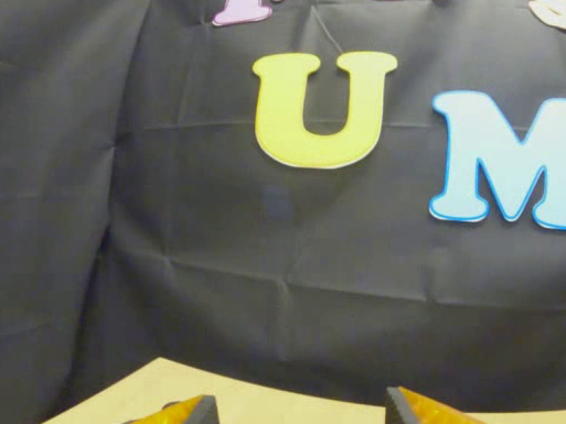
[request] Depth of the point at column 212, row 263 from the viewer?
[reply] Approximately 33.2 inches.
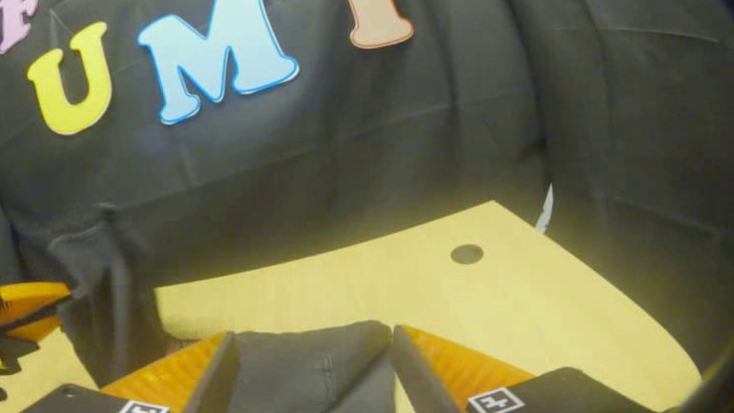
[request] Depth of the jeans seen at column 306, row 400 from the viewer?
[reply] Approximately 11.2 inches.
